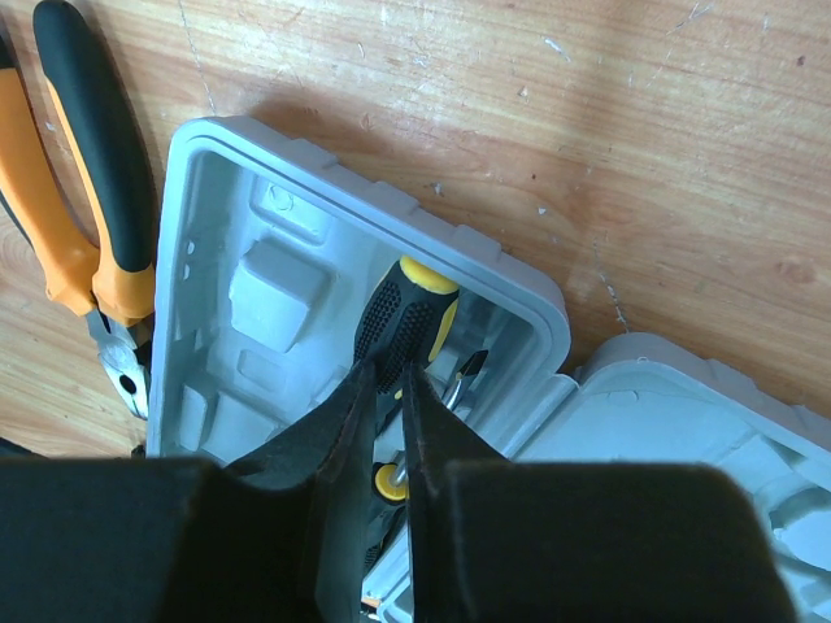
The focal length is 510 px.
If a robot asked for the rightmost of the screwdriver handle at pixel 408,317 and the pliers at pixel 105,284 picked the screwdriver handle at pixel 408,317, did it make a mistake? No.
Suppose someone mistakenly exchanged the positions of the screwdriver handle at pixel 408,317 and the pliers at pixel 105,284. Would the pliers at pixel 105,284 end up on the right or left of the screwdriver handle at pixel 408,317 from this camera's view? Right.
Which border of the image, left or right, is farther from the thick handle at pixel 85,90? Right.
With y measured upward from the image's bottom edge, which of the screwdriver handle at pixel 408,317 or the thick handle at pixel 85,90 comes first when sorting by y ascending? The screwdriver handle.
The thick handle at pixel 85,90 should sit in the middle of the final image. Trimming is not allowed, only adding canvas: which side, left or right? Left.
